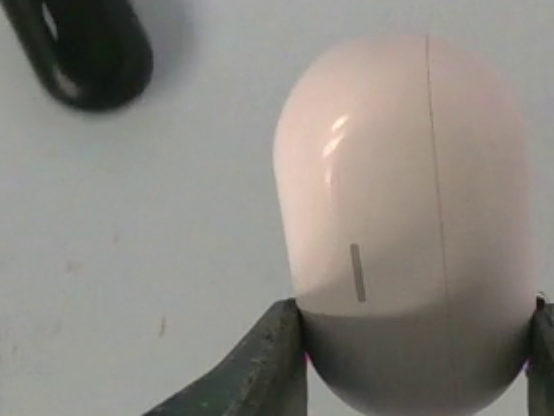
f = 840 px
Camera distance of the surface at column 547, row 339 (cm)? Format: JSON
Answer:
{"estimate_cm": 11.8}
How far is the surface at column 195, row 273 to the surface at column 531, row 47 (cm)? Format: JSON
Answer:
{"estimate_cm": 16.3}
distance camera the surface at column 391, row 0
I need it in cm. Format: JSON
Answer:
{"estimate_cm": 33.1}
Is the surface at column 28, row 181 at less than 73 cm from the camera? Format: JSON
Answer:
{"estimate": true}
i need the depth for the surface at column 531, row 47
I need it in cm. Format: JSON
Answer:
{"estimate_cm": 33.5}
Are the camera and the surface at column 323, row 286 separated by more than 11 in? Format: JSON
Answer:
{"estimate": false}
